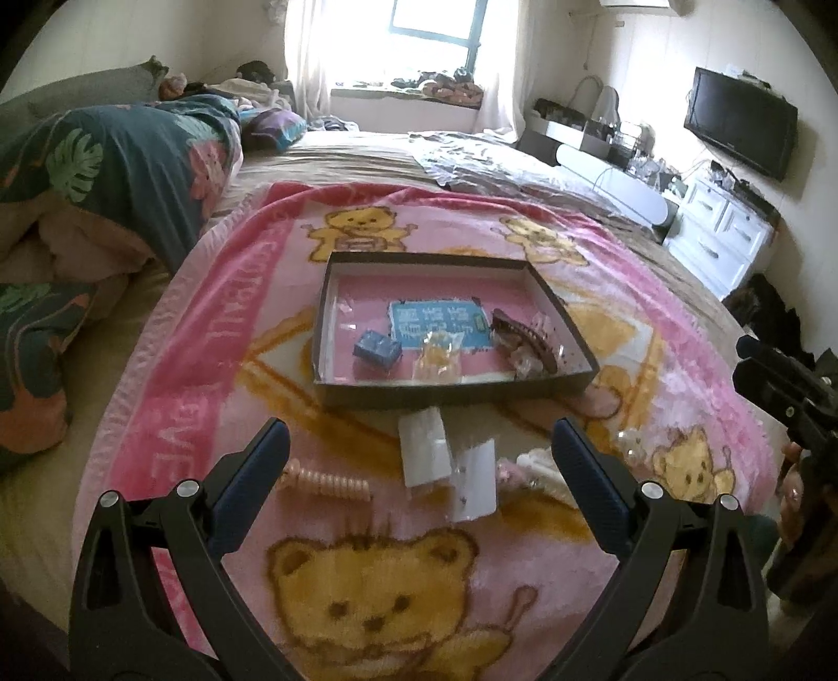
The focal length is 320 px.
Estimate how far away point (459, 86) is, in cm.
217.4
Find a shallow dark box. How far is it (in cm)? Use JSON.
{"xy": [451, 396], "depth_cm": 29.1}
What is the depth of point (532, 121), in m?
2.255
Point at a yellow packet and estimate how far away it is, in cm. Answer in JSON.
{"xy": [438, 359], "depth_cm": 32.4}
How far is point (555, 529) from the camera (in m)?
0.213
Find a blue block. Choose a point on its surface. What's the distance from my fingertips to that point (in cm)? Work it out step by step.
Where the fingertips would meet: pixel (417, 418), depth ≈ 13.1 cm
Blue block: pixel (376, 350), depth ≈ 31.5 cm
Ahead = object depth - fingertip depth = 31.5 - 13.1 = 18.4 cm
Right of the fingertips ≈ -4.1 cm
Down from the fingertips ≈ -1.9 cm
Total distance = √(ahead² + right² + down²) = √(18.4² + (-4.1)² + (-1.9)²) = 18.9 cm
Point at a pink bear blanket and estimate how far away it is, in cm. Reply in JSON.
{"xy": [367, 566], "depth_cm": 18.2}
